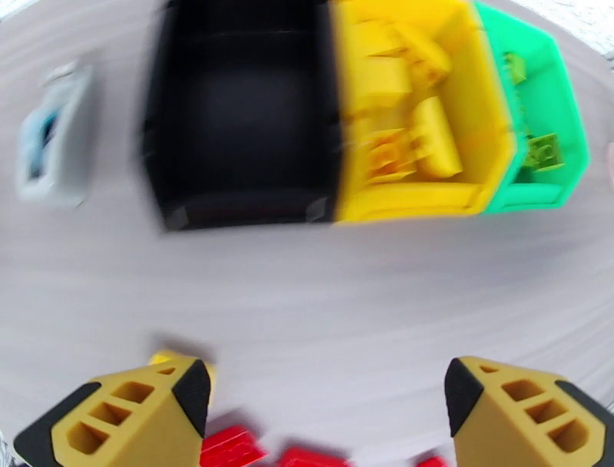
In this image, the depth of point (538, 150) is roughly 0.245 meters.
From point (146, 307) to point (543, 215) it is 0.401 meters.
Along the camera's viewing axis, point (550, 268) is 0.295 meters out.
